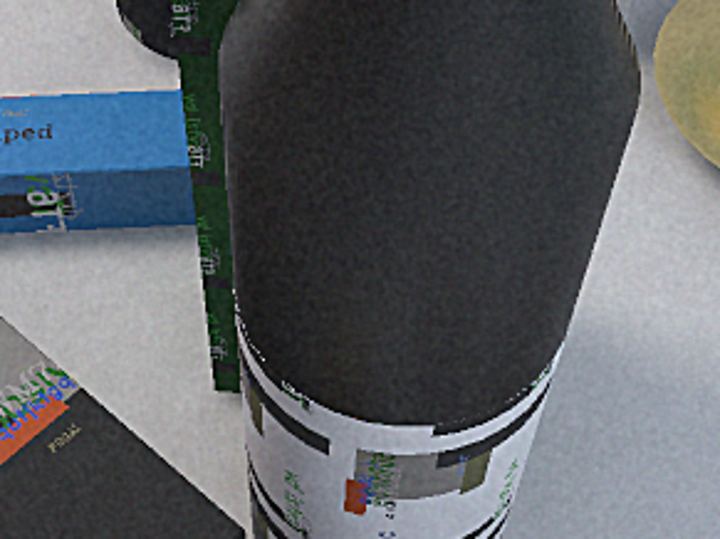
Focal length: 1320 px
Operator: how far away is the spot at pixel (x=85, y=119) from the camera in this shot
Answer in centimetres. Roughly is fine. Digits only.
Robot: 53
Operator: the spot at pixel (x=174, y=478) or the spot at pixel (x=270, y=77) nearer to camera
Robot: spot at pixel (x=270, y=77)
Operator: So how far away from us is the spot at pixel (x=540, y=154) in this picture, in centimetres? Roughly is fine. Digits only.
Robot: 25
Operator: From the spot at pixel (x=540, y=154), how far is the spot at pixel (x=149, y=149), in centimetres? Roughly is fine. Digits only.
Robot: 29
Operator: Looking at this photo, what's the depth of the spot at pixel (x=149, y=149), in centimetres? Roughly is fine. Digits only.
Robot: 52
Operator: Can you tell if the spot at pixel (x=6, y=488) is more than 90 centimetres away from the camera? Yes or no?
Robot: No
